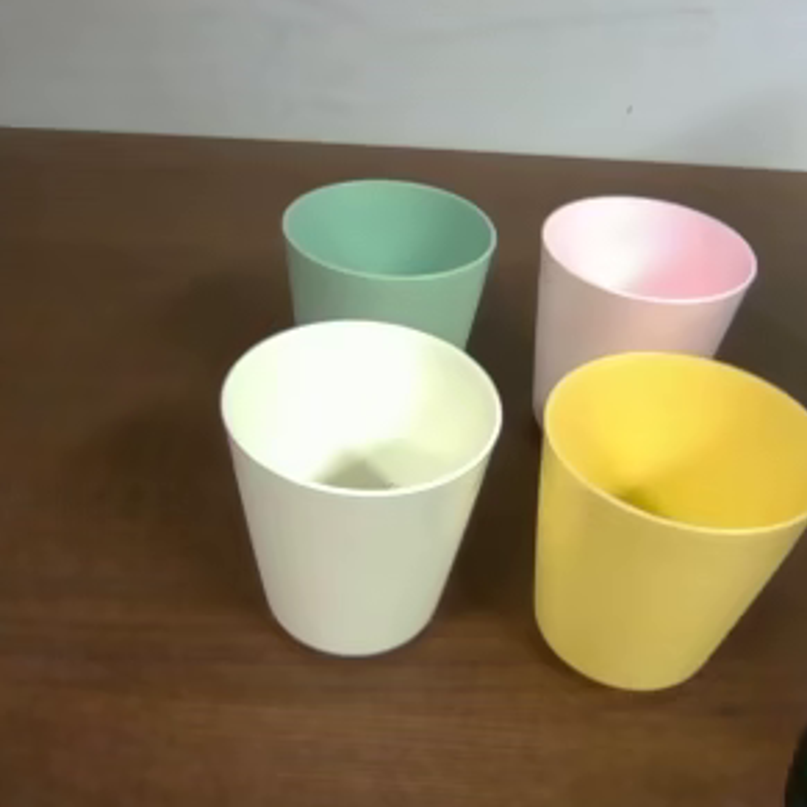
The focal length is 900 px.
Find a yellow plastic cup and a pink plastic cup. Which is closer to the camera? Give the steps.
Yellow plastic cup: at (689, 458), depth ≈ 28.7 cm
Pink plastic cup: at (647, 270), depth ≈ 36.1 cm
Compare the depths: 28.7 < 36.1
Closer to the camera: yellow plastic cup
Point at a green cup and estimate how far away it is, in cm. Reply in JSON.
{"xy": [386, 239], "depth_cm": 36.7}
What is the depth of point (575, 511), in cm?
24.1
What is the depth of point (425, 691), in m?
0.280
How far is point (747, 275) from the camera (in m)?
0.323
